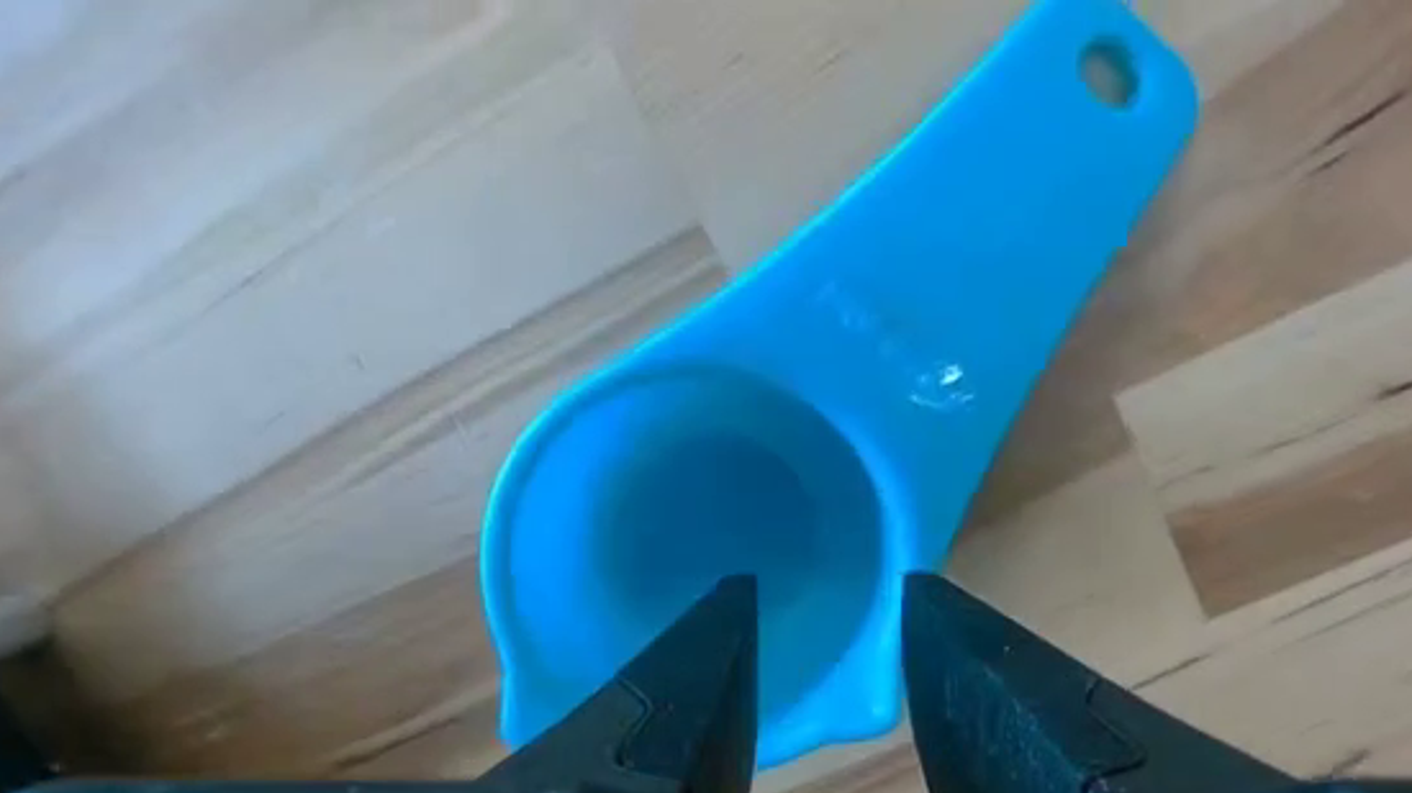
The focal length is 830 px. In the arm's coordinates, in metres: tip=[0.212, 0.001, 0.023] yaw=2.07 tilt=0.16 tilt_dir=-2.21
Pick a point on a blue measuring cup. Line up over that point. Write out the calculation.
Blue measuring cup: pixel (771, 450)
Where the gripper would land: (837, 567)
Gap right in the image ≈ -0.010 m
Gap up in the image ≈ 0.017 m
Image right, in the arm's axes = (cos(yaw), sin(yaw)) = (cos(2.07), sin(2.07)) = (-0.479, 0.878)
Image up, in the arm's axes = (-sin(yaw), cos(yaw)) = (-0.878, -0.479)
Move = gap right * image right + gap up * image up = -0.010 * (-0.479, 0.878) + 0.017 * (-0.878, -0.479) = (-0.010, -0.017) m
Target = tip + move = (0.212, 0.001) + (-0.010, -0.017) = (0.202, -0.016) m
Distance to move = sqrt((-0.010)^2 + (-0.017)^2) = 0.01972 m
Lined up already (within 0.02 m)? 0.01972 < 0.02, so yes
